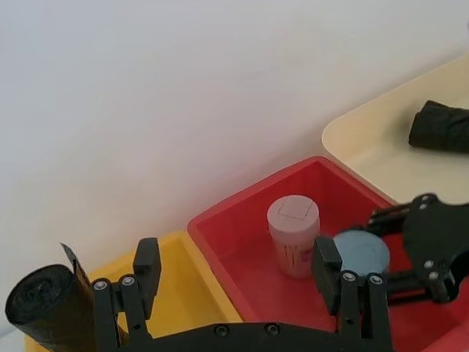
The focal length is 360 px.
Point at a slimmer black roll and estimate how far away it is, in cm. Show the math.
Location: (47, 305)
Opposite edges: (42, 344), (85, 285)
Size in pixels = √((85 - 42)² + (344 - 285)²) = 73 px
Real size ≈ 4.7 cm
Distance = focal length × real size / size in pixels = 360 × 4.7 / 73 = 23.2 cm
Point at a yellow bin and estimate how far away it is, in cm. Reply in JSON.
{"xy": [190, 301], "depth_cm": 40.3}
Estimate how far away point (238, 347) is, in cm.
10.4
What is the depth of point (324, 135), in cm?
44.5
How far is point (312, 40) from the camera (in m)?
0.408
